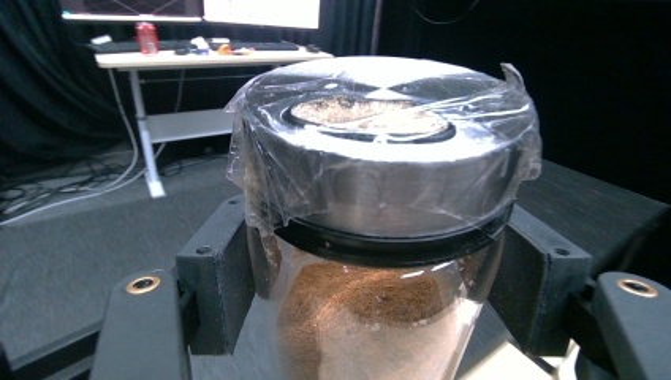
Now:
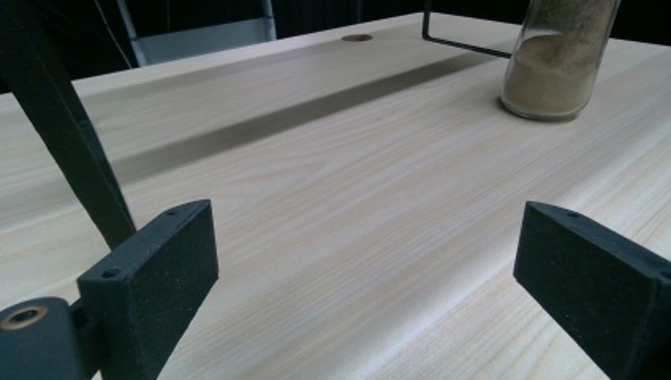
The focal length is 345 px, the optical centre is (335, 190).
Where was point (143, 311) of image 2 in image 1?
on the gripper
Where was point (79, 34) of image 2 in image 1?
[89, 107]
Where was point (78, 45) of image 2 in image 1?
[85, 117]
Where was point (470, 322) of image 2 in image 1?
out of view
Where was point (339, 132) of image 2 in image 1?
out of view
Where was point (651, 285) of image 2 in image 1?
on the gripper
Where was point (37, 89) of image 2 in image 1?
moved
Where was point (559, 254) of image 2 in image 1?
on the gripper
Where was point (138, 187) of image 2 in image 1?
out of view
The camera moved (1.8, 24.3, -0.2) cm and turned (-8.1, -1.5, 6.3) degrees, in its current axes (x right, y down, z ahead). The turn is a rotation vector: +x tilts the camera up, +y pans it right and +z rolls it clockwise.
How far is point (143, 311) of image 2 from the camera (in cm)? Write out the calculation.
Same point in image 1: it moves with the camera, so can't triangulate
Depth ≈ 6.7 cm
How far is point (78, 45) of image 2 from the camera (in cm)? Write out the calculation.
Same point in image 1: (85, 117)
Lens distortion: small
Corrected for the turn = (85, 117) rotated by (8.1, 1.5, -6.3) degrees = (81, 95)
Disparity in y = 95 - 45 = 50 px
Pixels from centre = 95 - 190 = -95 px
Depth = (focal length × move down - pixels from centre × move ahead) / disparity = (345 × 24.3 - (-95) × (-0.2)) / 50 = (8383.5 - 19) / 50 = 8364.5 / 50 = 167.3 cm
